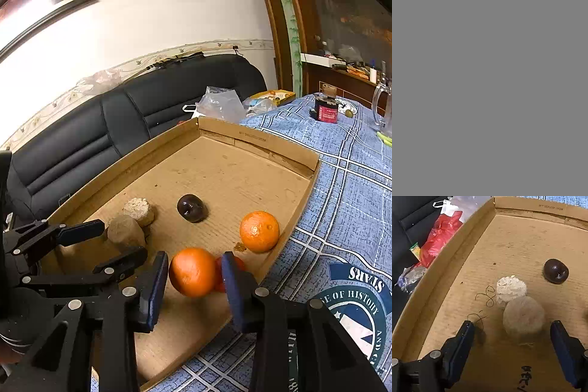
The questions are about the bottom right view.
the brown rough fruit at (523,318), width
3.0 centimeters
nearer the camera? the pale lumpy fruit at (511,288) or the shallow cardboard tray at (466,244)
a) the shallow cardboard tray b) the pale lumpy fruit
b
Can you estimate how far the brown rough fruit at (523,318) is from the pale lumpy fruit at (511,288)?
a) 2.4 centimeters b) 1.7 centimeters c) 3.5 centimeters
c
